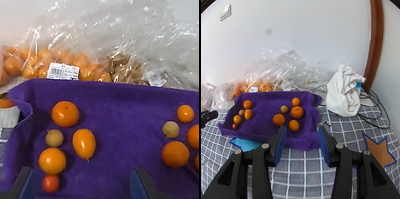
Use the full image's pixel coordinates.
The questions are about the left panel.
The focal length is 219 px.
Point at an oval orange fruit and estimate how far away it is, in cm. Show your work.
Pixel: (84, 142)
Edge pixels: (84, 129), (84, 159)
Size in the image = 159 - 129 = 30 px
Actual size ~ 4.1 cm
Distance from the camera = focal length * actual size / size in the image = 219 * 4.1 / 30 = 29.9 cm
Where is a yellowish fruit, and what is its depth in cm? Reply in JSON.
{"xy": [54, 138], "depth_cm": 29.7}
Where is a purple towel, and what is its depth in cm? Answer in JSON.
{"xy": [122, 147], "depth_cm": 31.9}
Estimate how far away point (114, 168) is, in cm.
29.5
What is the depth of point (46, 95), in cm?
35.3
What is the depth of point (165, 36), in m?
0.405
